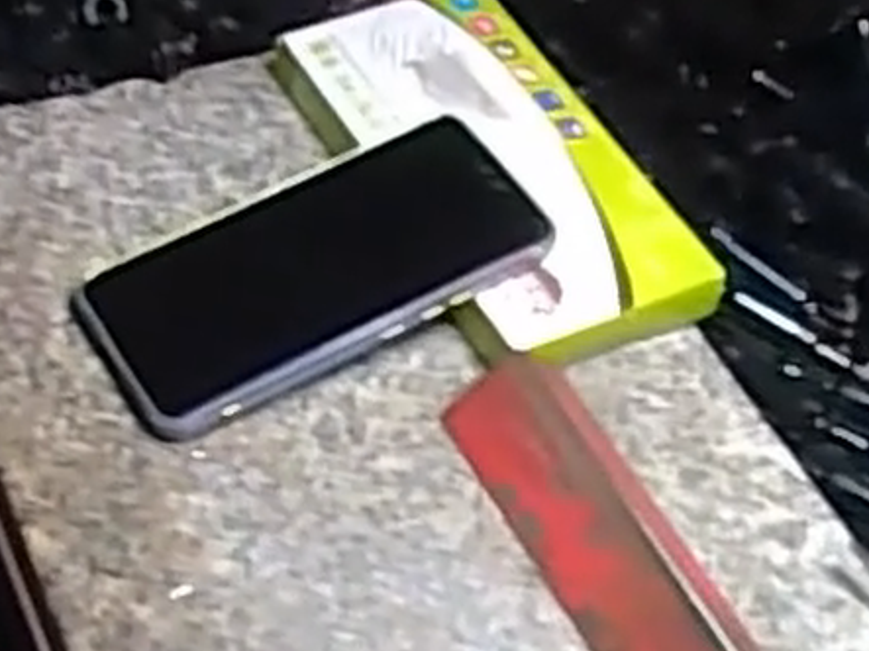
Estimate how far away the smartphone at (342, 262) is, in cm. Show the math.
Edge pixels: (108, 374), (517, 181)
Actual size parallel to the image plane: about 16.0 cm
Size in the image = sqrt((517 - 108)^2 + (374 - 181)^2) = 452 px
Focal length: about 1540 px
Depth = focal length * actual size / size in the image = 1540 * 16.0 / 452 = 54.5 cm
